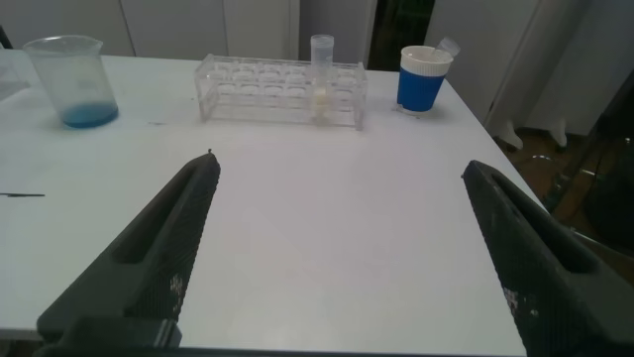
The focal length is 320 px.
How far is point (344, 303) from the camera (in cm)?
26.9
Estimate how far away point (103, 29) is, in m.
1.261
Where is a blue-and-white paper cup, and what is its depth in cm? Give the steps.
Pixel: (426, 63)
Endpoints: (422, 111), (428, 47)
Size in pixels = sqrt((428 - 422)^2 + (111 - 47)^2) = 64 px
True size ≈ 10.1 cm
Distance from the camera = focal length * true size / size in pixels = 320 * 10.1 / 64 = 50.5 cm
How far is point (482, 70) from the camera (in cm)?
146.7
